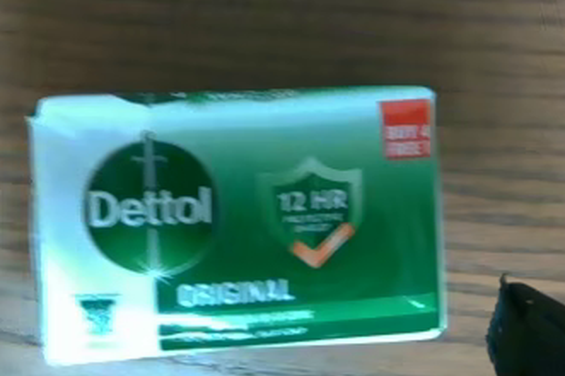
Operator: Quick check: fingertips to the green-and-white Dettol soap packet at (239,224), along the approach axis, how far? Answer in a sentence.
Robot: Only counting the approach direction, the green-and-white Dettol soap packet at (239,224) is forward of the fingertip plane by 2.1 cm.
